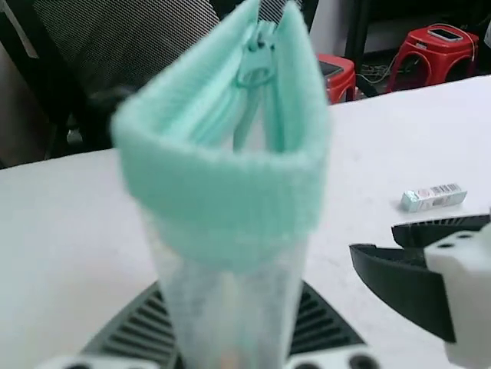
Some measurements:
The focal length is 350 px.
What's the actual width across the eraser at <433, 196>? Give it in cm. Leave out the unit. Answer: 2.0
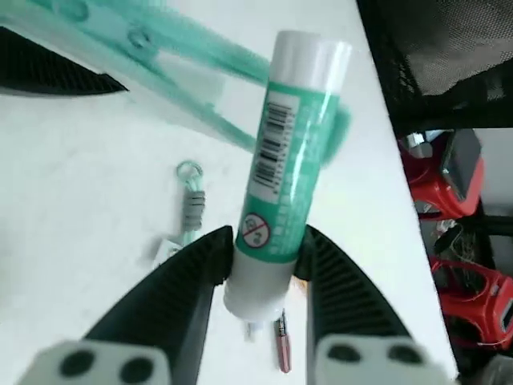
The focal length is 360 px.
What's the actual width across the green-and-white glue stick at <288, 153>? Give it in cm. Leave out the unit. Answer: 2.1
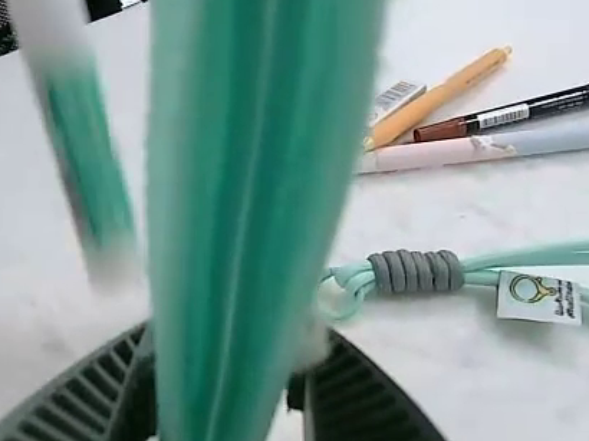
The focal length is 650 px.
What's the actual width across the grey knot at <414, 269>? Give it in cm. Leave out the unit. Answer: 1.8
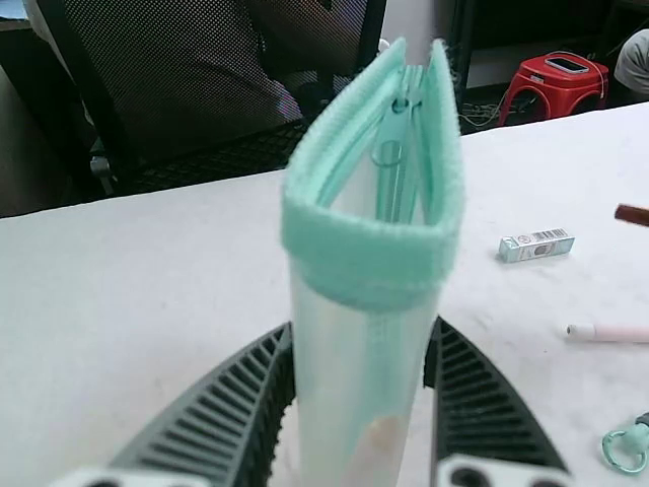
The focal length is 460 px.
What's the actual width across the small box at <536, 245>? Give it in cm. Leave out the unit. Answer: 2.1
